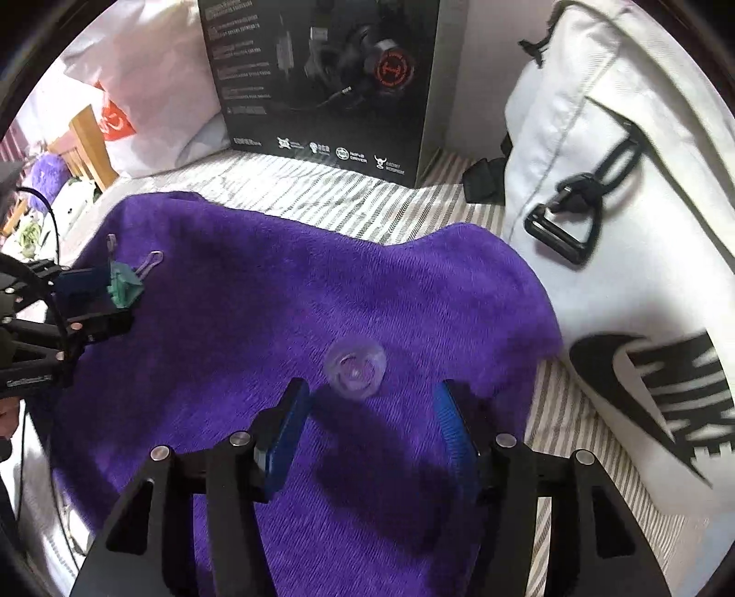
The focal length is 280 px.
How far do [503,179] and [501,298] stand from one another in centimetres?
13.6

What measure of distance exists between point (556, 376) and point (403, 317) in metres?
0.101

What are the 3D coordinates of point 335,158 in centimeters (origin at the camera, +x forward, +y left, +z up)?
(21.7, 3.3, 13.2)

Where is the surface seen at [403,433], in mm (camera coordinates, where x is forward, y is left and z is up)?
(120, -13, -55)

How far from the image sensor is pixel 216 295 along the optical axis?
155 millimetres

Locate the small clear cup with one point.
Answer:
[356,365]

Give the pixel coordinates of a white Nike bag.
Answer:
(634, 230)

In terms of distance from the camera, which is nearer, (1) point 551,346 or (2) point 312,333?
(1) point 551,346

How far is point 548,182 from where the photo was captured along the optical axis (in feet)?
0.312

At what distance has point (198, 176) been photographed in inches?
9.16

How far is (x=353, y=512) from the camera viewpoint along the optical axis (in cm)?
10.3

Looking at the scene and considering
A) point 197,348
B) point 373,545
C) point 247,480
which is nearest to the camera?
point 247,480

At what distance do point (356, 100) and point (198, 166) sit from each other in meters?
0.201

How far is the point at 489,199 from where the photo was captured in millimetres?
205

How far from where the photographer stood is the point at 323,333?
0.144 m

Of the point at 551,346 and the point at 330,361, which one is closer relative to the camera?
the point at 551,346

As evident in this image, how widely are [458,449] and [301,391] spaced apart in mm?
63

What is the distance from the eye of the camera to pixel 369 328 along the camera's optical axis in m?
0.143

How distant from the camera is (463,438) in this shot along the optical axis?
8.0cm
